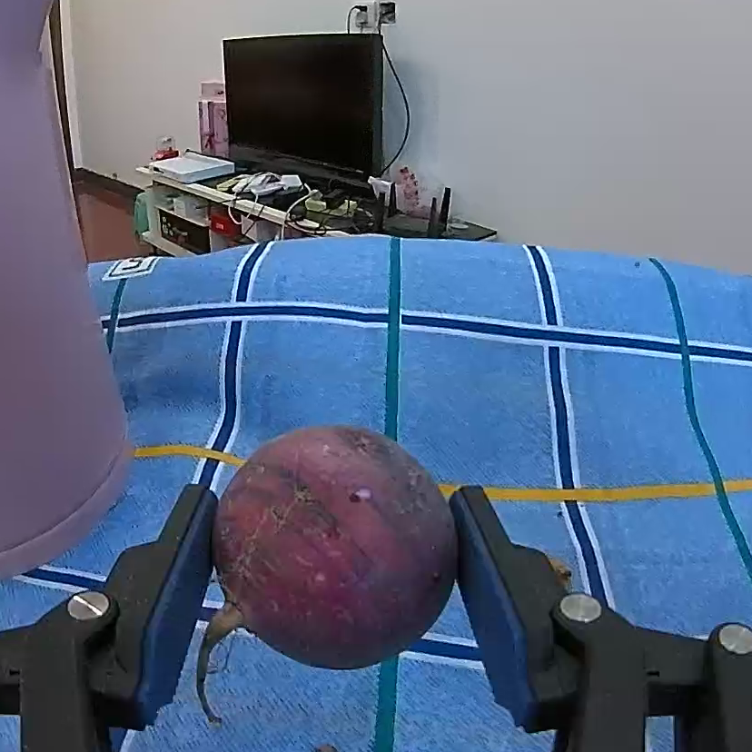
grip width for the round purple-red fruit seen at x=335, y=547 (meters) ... 0.046
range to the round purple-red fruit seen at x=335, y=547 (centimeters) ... 9.0
